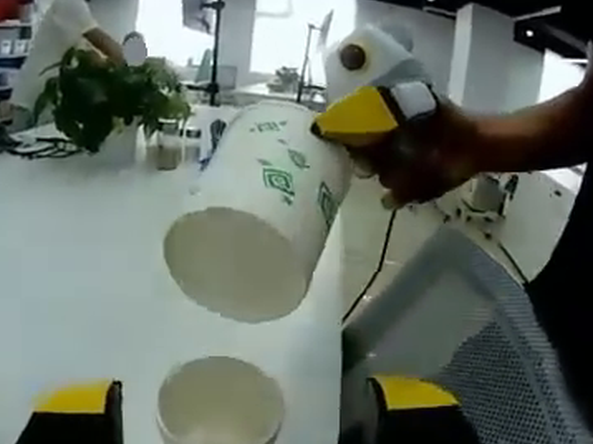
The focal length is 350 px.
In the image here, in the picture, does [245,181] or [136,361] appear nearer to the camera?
[245,181]

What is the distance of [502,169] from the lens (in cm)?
31.1

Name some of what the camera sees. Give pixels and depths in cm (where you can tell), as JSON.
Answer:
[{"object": "tilted printed cup", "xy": [259, 236], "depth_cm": 11.4}, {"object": "leafy potted plant", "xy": [101, 95], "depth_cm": 65.0}, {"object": "grey mesh chair", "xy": [474, 352]}, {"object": "upright paper cup", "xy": [221, 415], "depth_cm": 18.2}]

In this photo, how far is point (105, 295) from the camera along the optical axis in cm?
38.1

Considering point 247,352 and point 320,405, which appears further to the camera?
point 247,352

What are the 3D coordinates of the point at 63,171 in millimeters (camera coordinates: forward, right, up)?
(729, -575, 128)

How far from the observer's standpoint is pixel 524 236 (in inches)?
97.53

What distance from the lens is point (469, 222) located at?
330.2 cm

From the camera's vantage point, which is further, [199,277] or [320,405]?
[320,405]

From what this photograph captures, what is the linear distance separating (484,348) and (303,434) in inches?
6.83

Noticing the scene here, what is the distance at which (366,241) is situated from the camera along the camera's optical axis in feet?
8.46

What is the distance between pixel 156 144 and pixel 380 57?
72.8 cm

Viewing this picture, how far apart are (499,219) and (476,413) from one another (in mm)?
3326

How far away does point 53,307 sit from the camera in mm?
335

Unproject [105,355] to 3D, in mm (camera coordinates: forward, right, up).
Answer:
(300, -190, -138)

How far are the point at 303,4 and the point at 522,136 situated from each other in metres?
5.65

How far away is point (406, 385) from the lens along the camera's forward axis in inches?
3.79

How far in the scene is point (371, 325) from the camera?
0.39 metres
